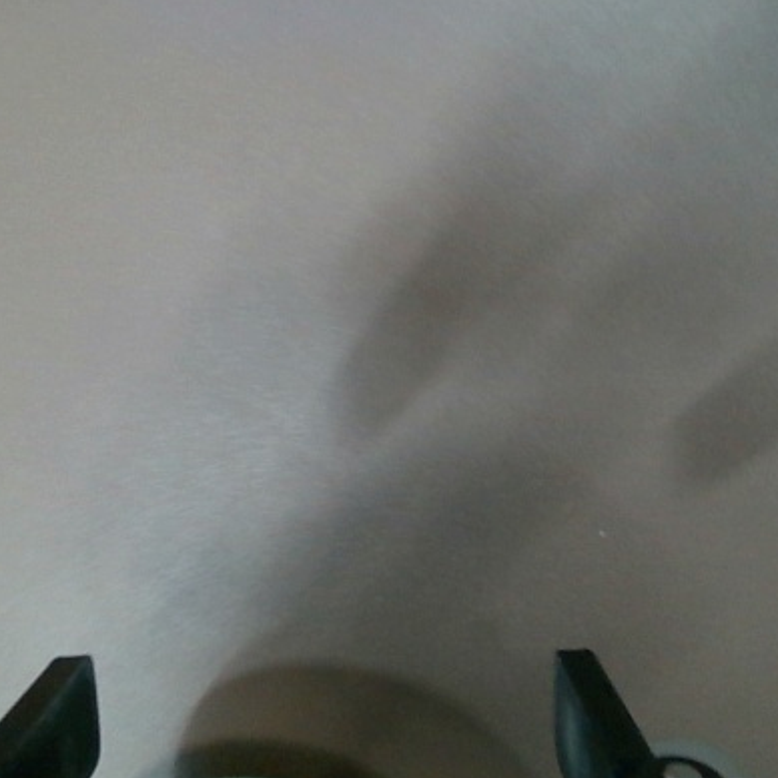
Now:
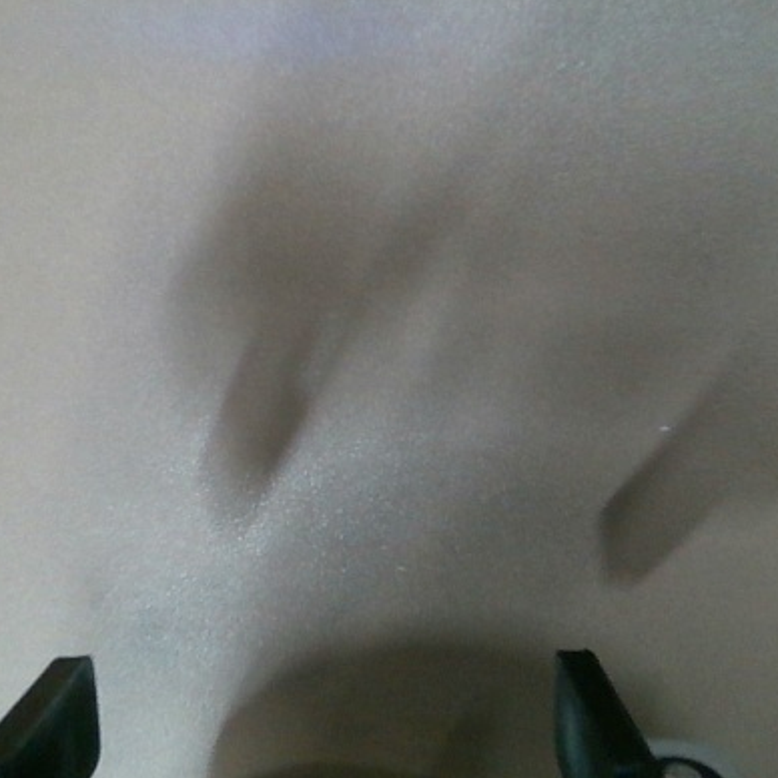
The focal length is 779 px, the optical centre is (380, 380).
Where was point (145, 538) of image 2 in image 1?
[168, 534]
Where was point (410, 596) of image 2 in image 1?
[370, 620]
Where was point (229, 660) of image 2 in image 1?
[213, 645]
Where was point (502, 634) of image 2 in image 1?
[436, 663]
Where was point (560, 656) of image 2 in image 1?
on the gripper
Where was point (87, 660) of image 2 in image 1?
on the gripper
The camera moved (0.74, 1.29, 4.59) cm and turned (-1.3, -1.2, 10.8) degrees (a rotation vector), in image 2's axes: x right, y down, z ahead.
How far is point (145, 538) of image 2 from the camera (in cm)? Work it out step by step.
In image 1: (168, 534)
Lens distortion: small
With the camera's turn undone = (168, 534) rotated by (1.3, 1.2, -10.8) degrees = (217, 550)
Parallax in x = 217 - 145 = 72 px
Pixels from centre = 217 - 380 = -163 px
Depth = (focal length · move right - pixels from centre · move ahead) / parallax = (779 · 0.74 - (-163) · 4.59) / 72 = (576.46 - (-748.17)) / 72 = 1324.63 / 72 = 18.4 cm
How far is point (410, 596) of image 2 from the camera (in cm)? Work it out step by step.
In image 1: (370, 620)
Lens distortion: small
With the camera's turn undone = (370, 620) rotated by (1.3, 1.2, -10.8) degrees = (429, 597)
Parallax in x = 429 - 410 = 19 px
Pixels from centre = 429 - 380 = 49 px
Depth = (focal length · move right - pixels from centre · move ahead) / parallax = (779 · 0.74 - 49 · 4.59) / 19 = (576.46 - 224.91) / 19 = 351.55 / 19 = 18.5 cm
